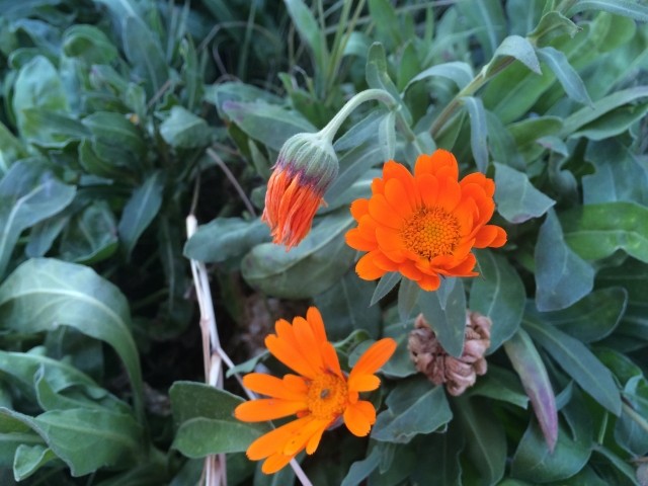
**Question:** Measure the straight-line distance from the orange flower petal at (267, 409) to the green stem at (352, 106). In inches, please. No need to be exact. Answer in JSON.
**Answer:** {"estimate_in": 4}

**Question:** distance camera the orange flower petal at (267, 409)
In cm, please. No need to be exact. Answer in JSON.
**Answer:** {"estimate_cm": 31}

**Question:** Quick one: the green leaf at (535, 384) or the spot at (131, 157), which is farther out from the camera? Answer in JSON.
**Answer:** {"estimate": "spot at (131, 157)"}

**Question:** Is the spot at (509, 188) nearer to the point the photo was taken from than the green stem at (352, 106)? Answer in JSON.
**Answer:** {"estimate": false}

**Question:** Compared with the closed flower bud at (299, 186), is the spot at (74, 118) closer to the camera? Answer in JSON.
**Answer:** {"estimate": false}

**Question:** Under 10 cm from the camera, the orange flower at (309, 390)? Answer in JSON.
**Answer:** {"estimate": false}

